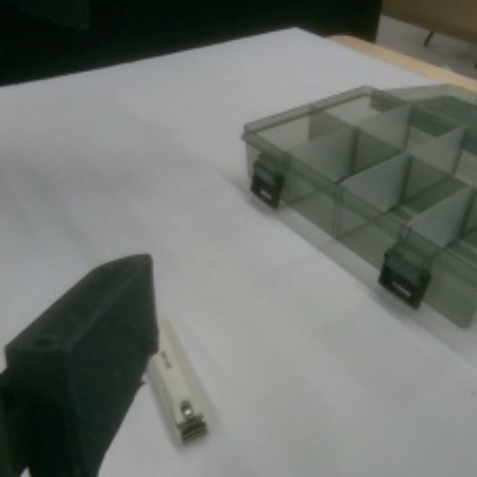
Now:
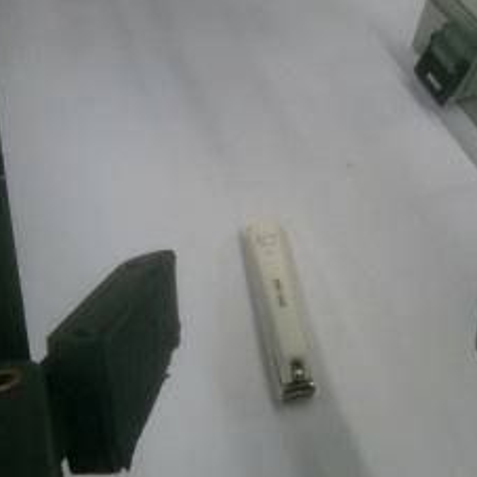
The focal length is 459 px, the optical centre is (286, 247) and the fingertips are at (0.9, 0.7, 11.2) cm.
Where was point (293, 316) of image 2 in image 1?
[178, 373]
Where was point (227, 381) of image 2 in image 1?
[135, 442]
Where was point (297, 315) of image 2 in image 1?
[182, 372]
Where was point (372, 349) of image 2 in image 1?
[252, 387]
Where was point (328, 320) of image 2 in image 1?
[212, 375]
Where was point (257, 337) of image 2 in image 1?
[156, 401]
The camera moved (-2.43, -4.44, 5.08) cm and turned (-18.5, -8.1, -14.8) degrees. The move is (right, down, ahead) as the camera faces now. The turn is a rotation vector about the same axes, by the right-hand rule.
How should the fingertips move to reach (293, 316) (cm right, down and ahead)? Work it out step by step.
In image 1: (178, 373)
Lens distortion: small
Without the rotation = (178, 373) rotated by (18.5, 8.1, 14.8) degrees = (238, 200)
Disparity in y = 200 - 316 = -116 px
Pixels from centre = 200 - 247 = -47 px
Depth = (focal length * move down - pixels from centre * move ahead) / disparity = (459 * (-4.44) - (-47) * 5.08) / (-116) = (-2037.96 - (-238.76)) / (-116) = -1799.2 / (-116) = 15.5 cm
Right of the camera = (x - centre x) * depth / focal length = (293 - 286) * 15.5 / 459 = 0.2 cm
Down from the camera = (y - centre y) * depth / focal length = (316 - 247) * 15.5 / 459 = 2.3 cm
Offset = (right, down, depth) - fingertips = (0.2, 2.3, 15.5) - (0.9, 0.7, 11.2) = (-0.7, 1.6, 4.3) cm
Between the fingers? no
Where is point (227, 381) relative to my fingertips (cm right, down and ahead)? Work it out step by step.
In image 1: (135, 442)
Lens distortion: small
Without the rotation = (135, 442) rotated by (18.5, 8.1, 14.8) degrees = (189, 249)
Disparity in y = 249 - 381 = -132 px
Pixels from centre = 249 - 247 = 2 px
Depth = (focal length * move down - pixels from centre * move ahead) / disparity = (459 * (-4.44) - 2 * 5.08) / (-132) = (-2037.96 - 10.16) / (-132) = -2048.12 / (-132) = 15.5 cm
Right of the camera = (x - centre x) * depth / focal length = (227 - 286) * 15.5 / 459 = -2.0 cm
Down from the camera = (y - centre y) * depth / focal length = (381 - 247) * 15.5 / 459 = 4.5 cm
Offset = (right, down, depth) - fingertips = (-2.0, 4.5, 15.5) - (0.9, 0.7, 11.2) = (-2.9, 3.8, 4.3) cm
Between the fingers? no
